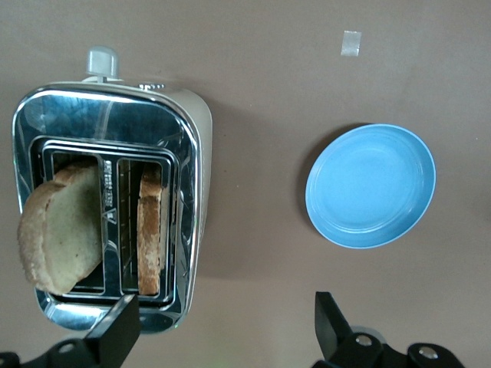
**Question:** Were the toaster dragged directly away from the gripper, would it drift right or left in this view?
**Answer:** left

**Question:** If an object at the centre and the toaster were listed from right to left, would the toaster be listed after or before the centre object?
**Answer:** after

